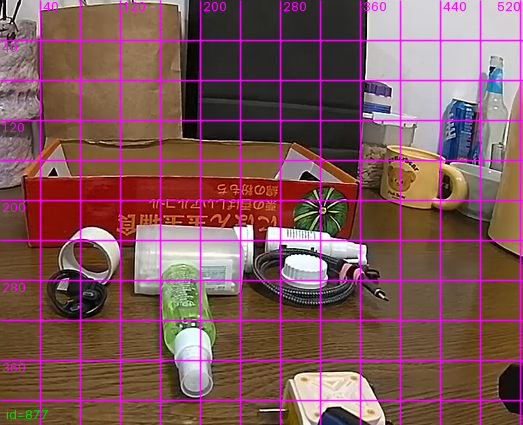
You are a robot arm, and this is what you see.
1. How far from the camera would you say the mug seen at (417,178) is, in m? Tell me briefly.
Depth: 0.726 m.
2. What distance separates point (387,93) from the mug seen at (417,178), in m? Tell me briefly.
0.150 m
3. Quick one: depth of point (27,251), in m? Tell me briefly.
I'd say 0.438 m.
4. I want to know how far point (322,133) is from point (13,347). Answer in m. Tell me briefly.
Somewhere around 0.566 m.
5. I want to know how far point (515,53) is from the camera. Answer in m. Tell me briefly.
Roughly 0.949 m from the viewpoint.
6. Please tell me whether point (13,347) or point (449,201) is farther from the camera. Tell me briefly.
Point (449,201), I'd say.
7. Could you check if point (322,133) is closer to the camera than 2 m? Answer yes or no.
Yes
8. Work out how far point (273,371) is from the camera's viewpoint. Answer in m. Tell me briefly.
Estimated at 0.303 m.
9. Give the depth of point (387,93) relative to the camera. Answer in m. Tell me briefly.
Maybe 0.780 m.
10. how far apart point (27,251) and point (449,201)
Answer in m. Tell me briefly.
They're about 0.580 m apart.
